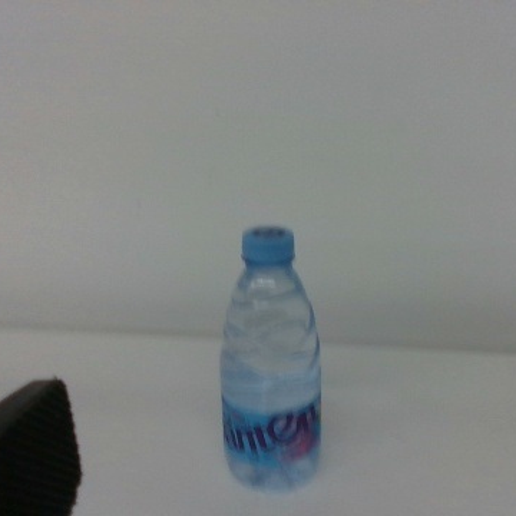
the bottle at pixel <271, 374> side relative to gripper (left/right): left
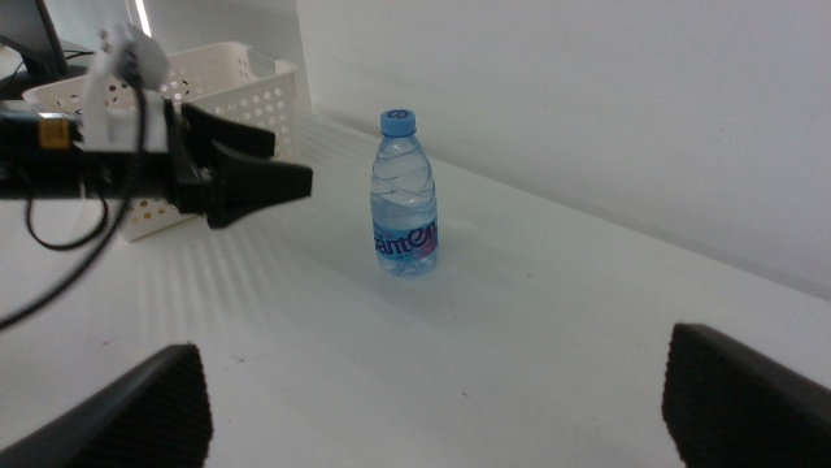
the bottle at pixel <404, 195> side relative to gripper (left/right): left
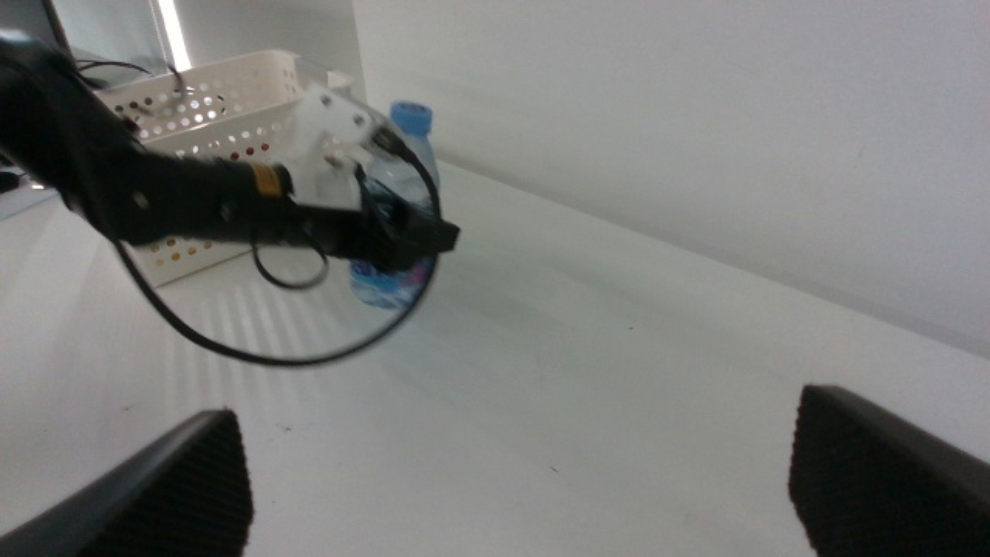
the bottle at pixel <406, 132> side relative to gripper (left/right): left
